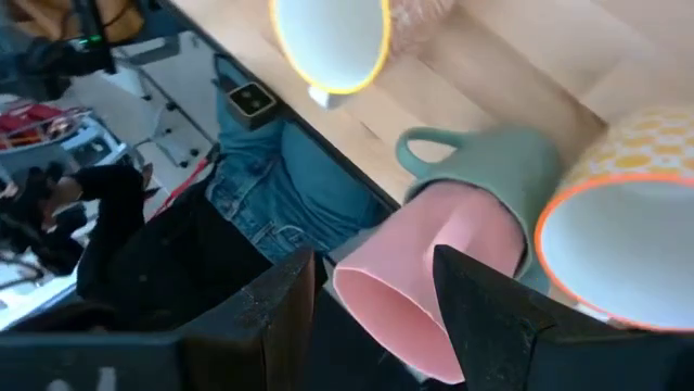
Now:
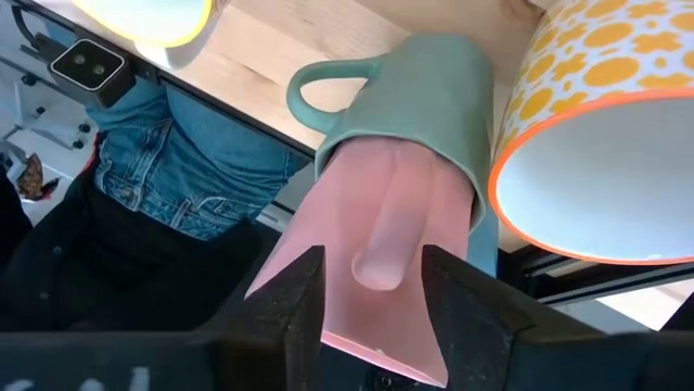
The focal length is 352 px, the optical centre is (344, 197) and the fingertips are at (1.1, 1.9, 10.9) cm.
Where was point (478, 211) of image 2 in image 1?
[526, 260]
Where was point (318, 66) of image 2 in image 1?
[424, 128]
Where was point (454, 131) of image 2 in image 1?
[518, 191]
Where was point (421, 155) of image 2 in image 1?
[488, 201]
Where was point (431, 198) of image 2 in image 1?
[486, 231]
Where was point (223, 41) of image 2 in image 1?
[354, 104]
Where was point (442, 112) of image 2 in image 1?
[510, 175]
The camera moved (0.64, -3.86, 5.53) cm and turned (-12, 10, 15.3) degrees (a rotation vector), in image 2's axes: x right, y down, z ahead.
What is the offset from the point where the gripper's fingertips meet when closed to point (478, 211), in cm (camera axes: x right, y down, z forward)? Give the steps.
Match in image 1: (526, 260)
Lens distortion: small
Corrected for the turn = (526, 260) rotated by (12, -10, -15.3) degrees = (454, 146)
Disparity in y = 146 - 211 = -65 px
Pixels from centre = 146 - 197 = -51 px
Depth = (focal length * move down - pixels from centre * move ahead) / disparity = (352 * (-3.86) - (-51) * 5.53) / (-65) = (-1358.72 - (-282.03)) / (-65) = -1076.69 / (-65) = 16.6 cm
Right of the camera = (x - centre x) * depth / focal length = (478 - 344) * 16.6 / 352 = 6.3 cm
Down from the camera = (y - centre y) * depth / focal length = (211 - 197) * 16.6 / 352 = 0.7 cm
From the fingertips = (right, down, depth) - fingertips = (6.3, 0.7, 16.6) - (1.1, 1.9, 10.9) = (5.2, -1.2, 5.7) cm
Between the fingers? no
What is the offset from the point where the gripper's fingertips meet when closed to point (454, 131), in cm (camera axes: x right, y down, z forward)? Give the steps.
Match in image 1: (518, 191)
Lens distortion: small
Corrected for the turn = (518, 191) rotated by (12, -10, -15.3) degrees = (435, 82)
Disparity in y = 82 - 131 = -49 px
Pixels from centre = 82 - 197 = -115 px
Depth = (focal length * move down - pixels from centre * move ahead) / disparity = (352 * (-3.86) - (-115) * 5.53) / (-49) = (-1358.72 - (-635.95)) / (-49) = -722.77 / (-49) = 14.8 cm
Right of the camera = (x - centre x) * depth / focal length = (454 - 344) * 14.8 / 352 = 4.6 cm
Down from the camera = (y - centre y) * depth / focal length = (131 - 197) * 14.8 / 352 = -2.8 cm
From the fingertips = (right, down, depth) - fingertips = (4.6, -2.8, 14.8) - (1.1, 1.9, 10.9) = (3.5, -4.7, 3.9) cm
Between the fingers? no
